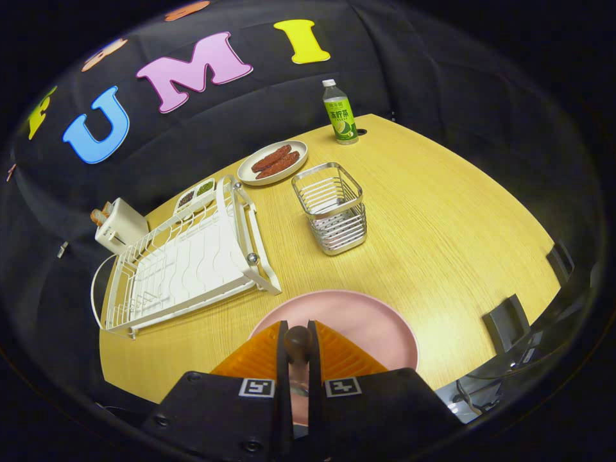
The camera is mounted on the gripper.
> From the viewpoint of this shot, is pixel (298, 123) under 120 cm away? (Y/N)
Y.
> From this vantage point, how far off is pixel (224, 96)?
52.6 cm.
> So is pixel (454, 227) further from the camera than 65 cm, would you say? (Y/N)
N.
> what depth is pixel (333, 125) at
46.1 cm.
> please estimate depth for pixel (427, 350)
17.6 cm.
